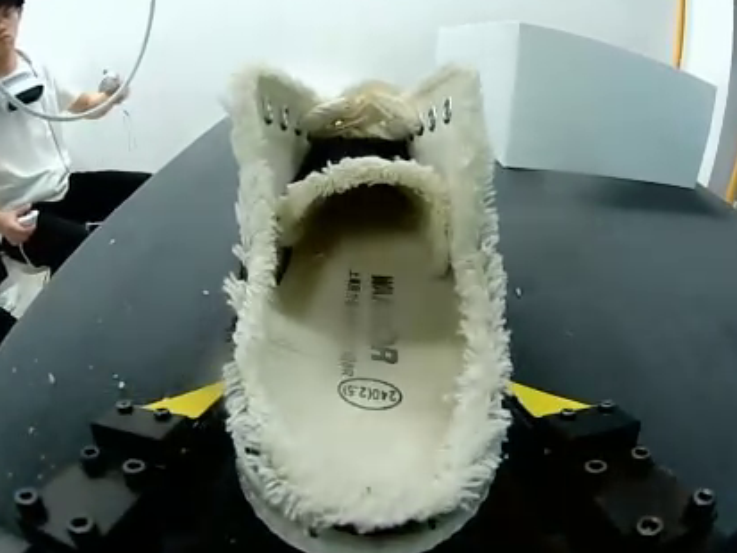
| depth to pixel [650, 396] (cm) | 11.8 |
| distant one of the insole at [366, 332], pixel [609, 247] | pixel [609, 247] |
| d(pixel [632, 22], the insole at [366, 332]) (cm) | 193.7 |
| more remote of pixel [384, 370] and pixel [530, 279] | pixel [530, 279] |
| depth order pixel [632, 22] vs pixel [416, 350] - farther | pixel [632, 22] |
| distance from camera to pixel [88, 379] (cm) | 12.4 |
| pixel [416, 350] → pixel [650, 396] length (cm) | 10.6 |
